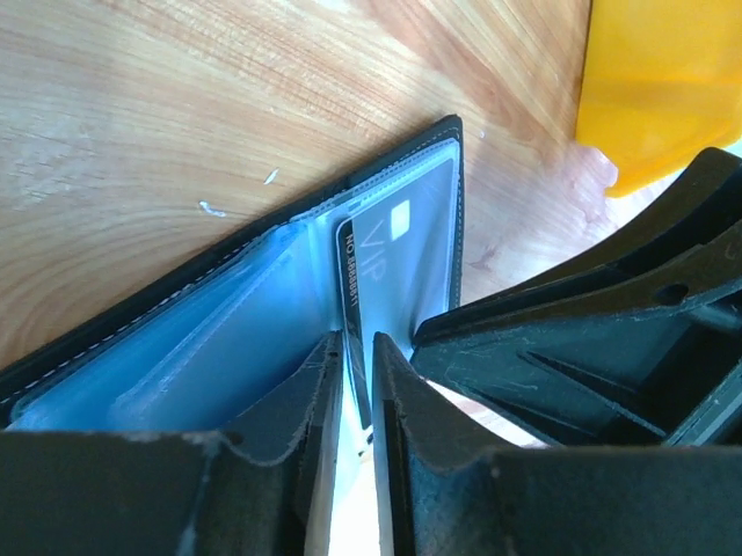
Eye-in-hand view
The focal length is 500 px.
- Estimate how far the yellow bin at pixel (x=683, y=57) sits to the left or right of the gripper tips. Tell me briefly.
- Estimate: 15.0 centimeters right.
- Work out how far the yellow bin at pixel (x=683, y=57) is from the camera's viewpoint. Tell me briefly.
- Close to 22.7 centimeters.
